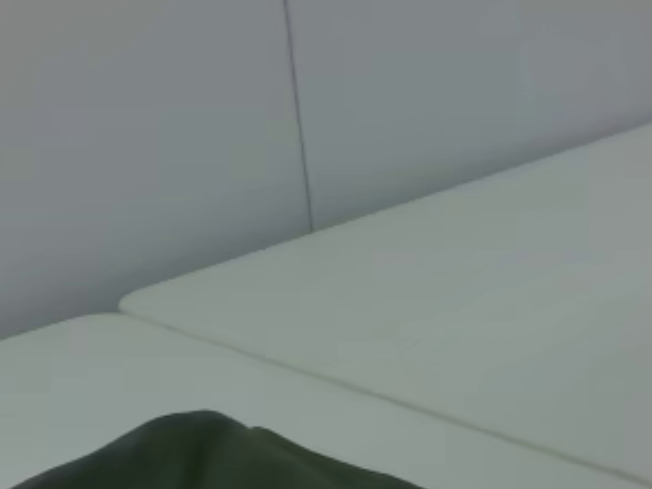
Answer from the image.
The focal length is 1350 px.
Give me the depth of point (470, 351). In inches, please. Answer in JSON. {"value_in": 27.1}
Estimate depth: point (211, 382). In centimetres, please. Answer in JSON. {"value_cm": 69.0}
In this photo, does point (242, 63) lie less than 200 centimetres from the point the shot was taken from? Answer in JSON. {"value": true}
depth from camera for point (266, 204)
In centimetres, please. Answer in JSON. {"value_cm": 95.0}
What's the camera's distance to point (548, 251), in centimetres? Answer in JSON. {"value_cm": 84.7}
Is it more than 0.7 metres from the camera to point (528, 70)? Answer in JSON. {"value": true}
